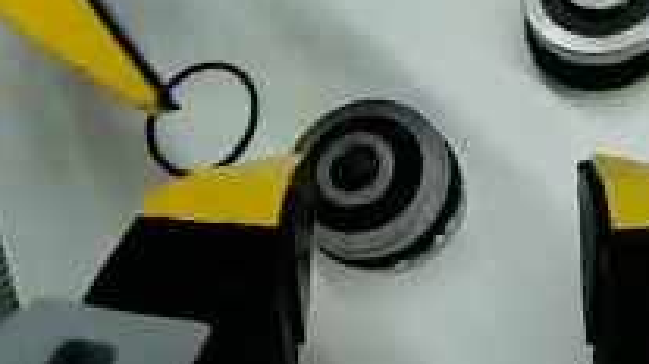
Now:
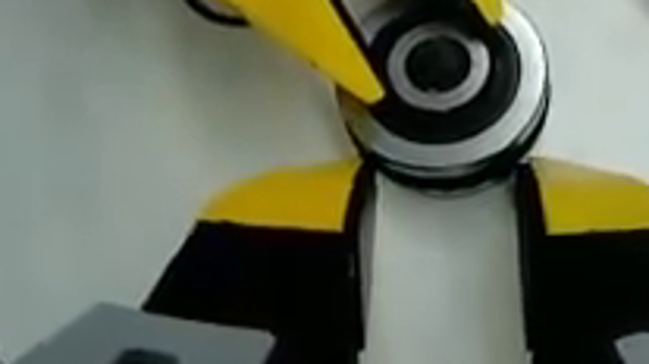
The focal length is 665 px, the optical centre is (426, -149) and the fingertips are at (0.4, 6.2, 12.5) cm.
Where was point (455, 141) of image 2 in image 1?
[376, 218]
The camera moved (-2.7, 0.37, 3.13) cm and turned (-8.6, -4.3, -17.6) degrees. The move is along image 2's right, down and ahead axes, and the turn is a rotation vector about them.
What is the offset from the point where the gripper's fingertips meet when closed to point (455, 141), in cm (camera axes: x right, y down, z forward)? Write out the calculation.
Match in image 1: (376, 218)
Lens distortion: too large to triangulate
Estimated depth ≈ 11.3 cm
Right of the camera ≈ 0.5 cm
Down from the camera ≈ 5.3 cm
From the fingertips = (right, down, depth) - fingertips = (0.5, 5.3, 11.3) - (0.4, 6.2, 12.5) = (0.1, -0.9, -1.2) cm
Between the fingers? yes
